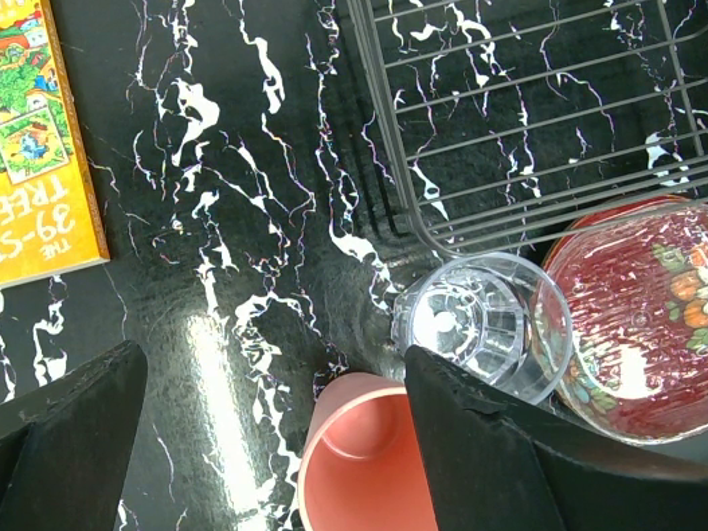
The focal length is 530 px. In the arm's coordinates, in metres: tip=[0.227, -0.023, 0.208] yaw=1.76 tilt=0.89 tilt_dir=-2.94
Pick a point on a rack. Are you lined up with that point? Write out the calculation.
Rack: pixel (594, 71)
Spot straight below the gripper: (282, 321)
Offset right in the picture ≈ 0.208 m
Offset up in the picture ≈ 0.172 m
Picture right, in the arm's axes = (cos(yaw), sin(yaw)) = (cos(1.76), sin(1.76)) = (-0.188, 0.982)
Picture up, in the arm's axes = (-sin(yaw), cos(yaw)) = (-0.982, -0.188)
Move = offset right × picture right + offset up × picture up = 0.208 × (-0.188, 0.982) + 0.172 × (-0.982, -0.188) = (-0.208, 0.172) m
Goal = tip + move = (0.227, -0.023) + (-0.208, 0.172) = (0.019, 0.149) m
Length of the move = √((-0.208)² + 0.172²) = 0.270 m
Lined up (within 0.02 m)? 0.270 ≥ 0.02, so no
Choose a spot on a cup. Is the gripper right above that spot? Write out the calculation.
Cup: pixel (367, 514)
Spot straight below the gripper: (282, 321)
Offset right in the picture ≈ 0.045 m
Offset up in the picture ≈ -0.094 m
Picture right, in the arm's axes = (cos(yaw), sin(yaw)) = (cos(1.76), sin(1.76)) = (-0.188, 0.982)
Picture up, in the arm's axes = (-sin(yaw), cos(yaw)) = (-0.982, -0.188)
Move = offset right × picture right + offset up × picture up = 0.045 × (-0.188, 0.982) + (-0.094) × (-0.982, -0.188) = (0.084, 0.062) m
Goal = tip + move = (0.227, -0.023) + (0.084, 0.062) = (0.311, 0.039) m
Length of the move = √(0.084² + 0.062²) = 0.104 m
Lined up (within 0.02 m)? 0.104 ≥ 0.02, so no
